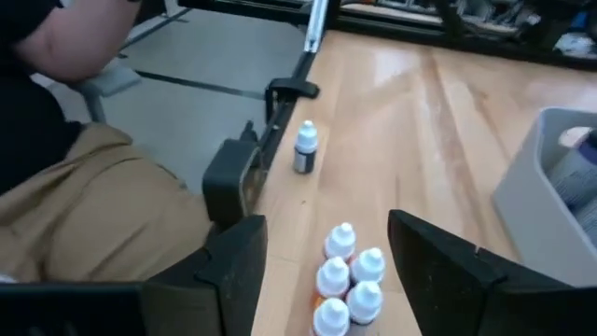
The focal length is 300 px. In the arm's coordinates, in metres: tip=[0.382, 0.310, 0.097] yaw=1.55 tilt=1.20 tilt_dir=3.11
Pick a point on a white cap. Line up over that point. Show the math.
White cap: at (330, 315)
Where the gripper would land: (317, 299)
Gap right in the picture ≈ 0.005 m
Gap up in the picture ≈ -0.009 m
Picture right, in the arm's axes = (cos(yaw), sin(yaw)) = (cos(1.55), sin(1.55)) = (0.021, 1.000)
Picture up, in the arm's axes = (-sin(yaw), cos(yaw)) = (-1.000, 0.021)
Move = gap right × picture right + gap up × picture up = 0.005 × (0.021, 1.000) + (-0.009) × (-1.000, 0.021) = (0.009, 0.005) m
Goal = tip + move = (0.382, 0.310) + (0.009, 0.005) = (0.391, 0.315) m
Distance to move = √(0.009² + 0.005²) = 0.010 m
Lined up before the move (within 0.02 m)? 0.010 < 0.02, so yes
